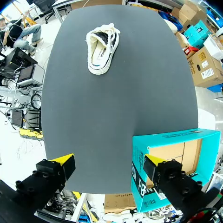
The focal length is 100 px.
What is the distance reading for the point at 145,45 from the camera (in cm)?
35.6

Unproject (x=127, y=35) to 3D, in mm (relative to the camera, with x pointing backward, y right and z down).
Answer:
(-359, 78, -365)

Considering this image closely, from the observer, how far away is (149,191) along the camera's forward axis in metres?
0.25

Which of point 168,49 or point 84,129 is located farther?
point 168,49

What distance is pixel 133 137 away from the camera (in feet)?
1.02

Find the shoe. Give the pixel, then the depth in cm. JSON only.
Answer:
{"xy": [102, 48], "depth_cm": 33.3}

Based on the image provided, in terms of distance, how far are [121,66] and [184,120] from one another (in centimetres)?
33.8

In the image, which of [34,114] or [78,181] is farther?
[34,114]

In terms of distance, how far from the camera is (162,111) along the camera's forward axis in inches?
13.05

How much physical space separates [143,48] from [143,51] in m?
0.01

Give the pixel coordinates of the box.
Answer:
(191,155)

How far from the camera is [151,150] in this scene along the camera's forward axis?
0.32 m

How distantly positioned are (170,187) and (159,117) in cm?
31.9

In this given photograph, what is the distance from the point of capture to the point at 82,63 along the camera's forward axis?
0.34 meters

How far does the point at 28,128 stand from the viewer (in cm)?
77.9

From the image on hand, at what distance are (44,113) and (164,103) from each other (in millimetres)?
465

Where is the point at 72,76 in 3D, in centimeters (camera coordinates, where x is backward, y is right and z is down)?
(-33.5, -14.6, -13.8)

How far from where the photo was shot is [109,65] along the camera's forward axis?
33.5 cm

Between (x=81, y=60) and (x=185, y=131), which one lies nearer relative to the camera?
(x=185, y=131)
